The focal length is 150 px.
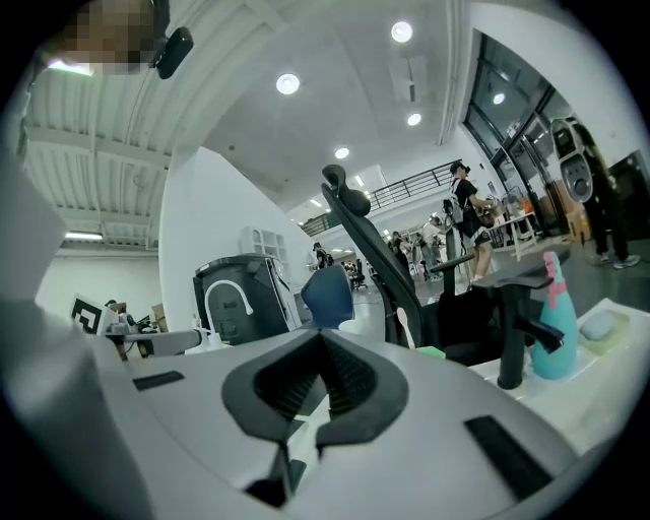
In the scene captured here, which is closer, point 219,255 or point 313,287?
point 313,287

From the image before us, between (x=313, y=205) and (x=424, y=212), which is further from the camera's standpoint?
(x=313, y=205)

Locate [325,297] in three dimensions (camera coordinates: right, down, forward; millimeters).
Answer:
(14, 292, 1096)

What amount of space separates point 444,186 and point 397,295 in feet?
19.597

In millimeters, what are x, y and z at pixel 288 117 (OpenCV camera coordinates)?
(-990, -4004, 3430)

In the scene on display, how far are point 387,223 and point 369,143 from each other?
9.706 feet

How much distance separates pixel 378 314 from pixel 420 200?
4.504 m

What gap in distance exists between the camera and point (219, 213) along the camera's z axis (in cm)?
214.9

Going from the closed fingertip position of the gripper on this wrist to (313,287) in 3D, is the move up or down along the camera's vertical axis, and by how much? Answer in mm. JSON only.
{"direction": "down", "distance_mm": 187}

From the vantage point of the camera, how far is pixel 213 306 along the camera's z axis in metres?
0.940

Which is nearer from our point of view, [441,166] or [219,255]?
[219,255]

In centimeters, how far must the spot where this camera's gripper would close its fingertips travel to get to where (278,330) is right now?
110.4

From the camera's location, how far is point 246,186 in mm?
2961

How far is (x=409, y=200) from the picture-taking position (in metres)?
4.744

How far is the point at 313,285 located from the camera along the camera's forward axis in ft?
3.880

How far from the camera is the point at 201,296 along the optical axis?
1017 mm

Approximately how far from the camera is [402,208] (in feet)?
16.123

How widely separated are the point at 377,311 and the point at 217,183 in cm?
351.7

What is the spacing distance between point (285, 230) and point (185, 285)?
9.536 ft

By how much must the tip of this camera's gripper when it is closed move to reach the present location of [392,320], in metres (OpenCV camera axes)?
(0.238, 0.160, 0.360)

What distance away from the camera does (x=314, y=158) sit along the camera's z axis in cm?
499.5

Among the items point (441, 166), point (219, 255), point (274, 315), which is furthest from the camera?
point (441, 166)

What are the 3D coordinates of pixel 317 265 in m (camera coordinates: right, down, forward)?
(-0.154, 0.213, 3.787)

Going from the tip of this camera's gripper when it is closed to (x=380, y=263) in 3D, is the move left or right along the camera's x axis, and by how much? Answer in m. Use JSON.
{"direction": "right", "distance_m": 0.146}

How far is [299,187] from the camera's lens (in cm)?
622.8

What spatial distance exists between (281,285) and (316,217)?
5.708 metres

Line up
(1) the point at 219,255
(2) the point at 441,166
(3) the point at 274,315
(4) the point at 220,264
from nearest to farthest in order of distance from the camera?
(4) the point at 220,264
(3) the point at 274,315
(1) the point at 219,255
(2) the point at 441,166
